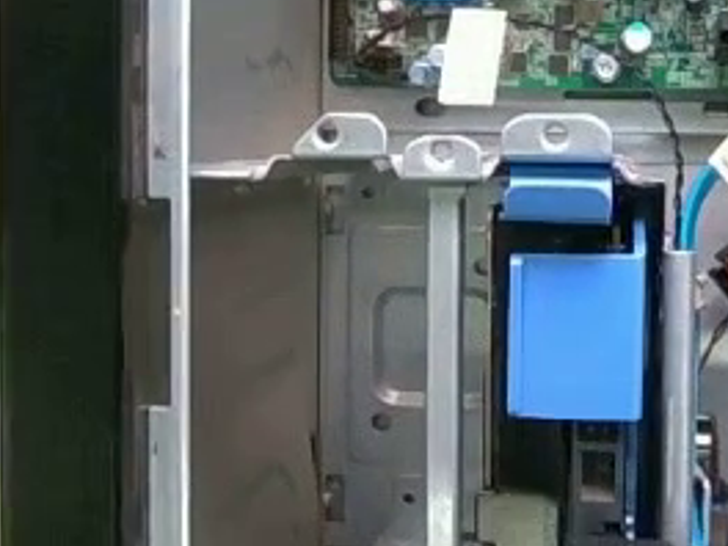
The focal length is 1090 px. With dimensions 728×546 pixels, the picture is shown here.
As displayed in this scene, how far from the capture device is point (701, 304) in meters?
0.306

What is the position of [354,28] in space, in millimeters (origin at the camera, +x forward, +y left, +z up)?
(312, 3, 70)

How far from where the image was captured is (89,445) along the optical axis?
17.3cm

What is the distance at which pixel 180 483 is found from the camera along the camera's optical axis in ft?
0.582

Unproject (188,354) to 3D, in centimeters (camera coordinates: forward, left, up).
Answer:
(17.6, 2.6, -1.2)

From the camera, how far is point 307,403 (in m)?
0.324

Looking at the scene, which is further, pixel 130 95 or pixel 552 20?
pixel 552 20

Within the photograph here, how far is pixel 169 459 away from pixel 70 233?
0.123 feet

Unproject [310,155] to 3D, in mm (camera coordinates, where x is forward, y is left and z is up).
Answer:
(174, 8, 18)

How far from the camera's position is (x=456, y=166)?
169 millimetres

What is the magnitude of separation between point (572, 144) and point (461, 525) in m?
0.065

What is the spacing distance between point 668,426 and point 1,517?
4.08 inches

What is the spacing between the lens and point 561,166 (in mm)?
166

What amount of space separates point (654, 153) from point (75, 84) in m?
0.183

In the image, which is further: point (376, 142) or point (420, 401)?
point (420, 401)

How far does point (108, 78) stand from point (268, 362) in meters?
0.134

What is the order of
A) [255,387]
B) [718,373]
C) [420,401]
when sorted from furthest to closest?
[420,401] > [718,373] > [255,387]

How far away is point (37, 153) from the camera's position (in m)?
0.169

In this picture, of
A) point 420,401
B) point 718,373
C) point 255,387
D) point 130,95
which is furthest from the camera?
point 420,401

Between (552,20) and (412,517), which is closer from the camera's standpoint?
(552,20)

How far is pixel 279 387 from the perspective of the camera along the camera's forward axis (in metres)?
0.297

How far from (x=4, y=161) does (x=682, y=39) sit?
0.626 feet

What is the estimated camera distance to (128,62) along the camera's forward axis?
0.548 ft
